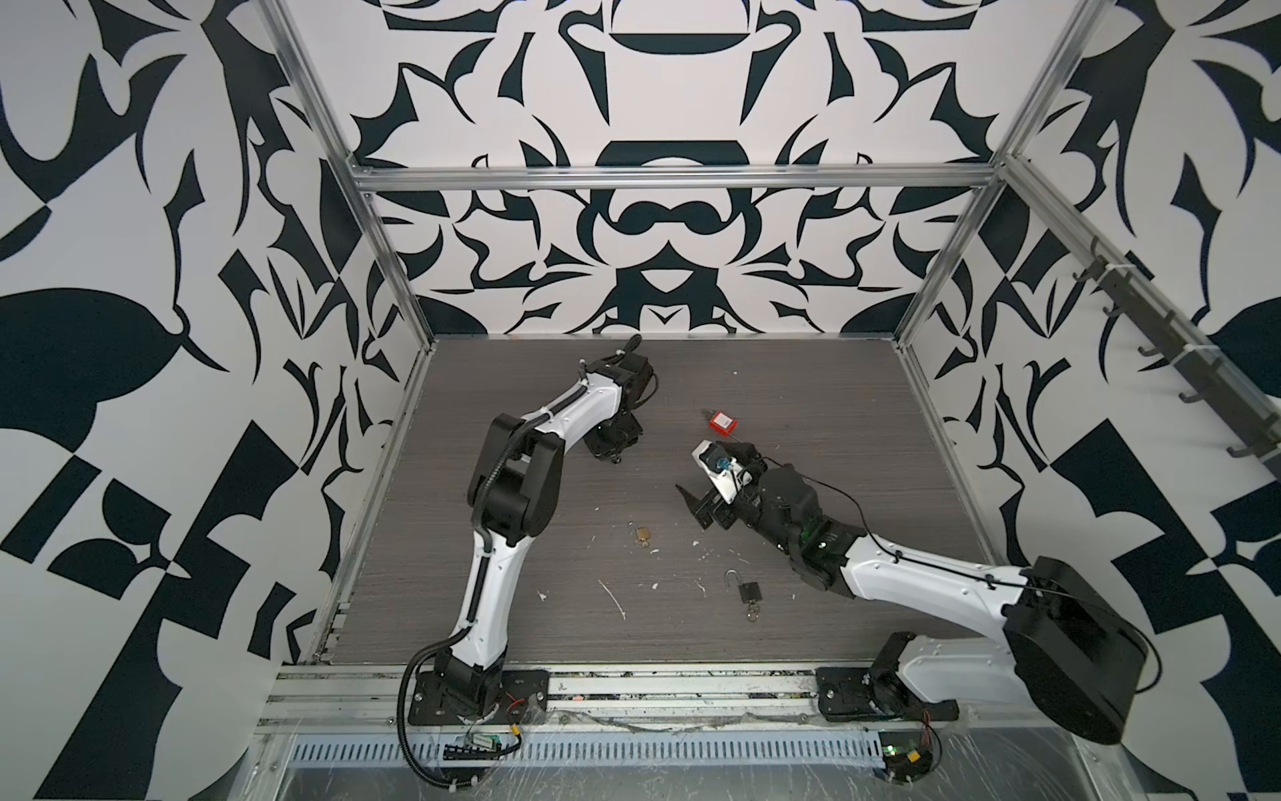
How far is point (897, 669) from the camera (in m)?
0.641
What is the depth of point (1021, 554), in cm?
91.2
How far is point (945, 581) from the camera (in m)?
0.513
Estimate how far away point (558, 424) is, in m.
0.621
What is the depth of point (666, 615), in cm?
83.4
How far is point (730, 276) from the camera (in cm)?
116.1
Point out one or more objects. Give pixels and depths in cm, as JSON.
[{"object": "white cable duct", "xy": [854, 747], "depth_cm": 72.1}, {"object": "black padlock", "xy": [751, 594], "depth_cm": 85.1}, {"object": "aluminium front rail", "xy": [578, 695], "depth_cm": 76.3}]
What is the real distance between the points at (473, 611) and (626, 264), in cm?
76.4
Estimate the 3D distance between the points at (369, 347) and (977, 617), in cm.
109.2
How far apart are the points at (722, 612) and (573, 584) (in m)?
0.259
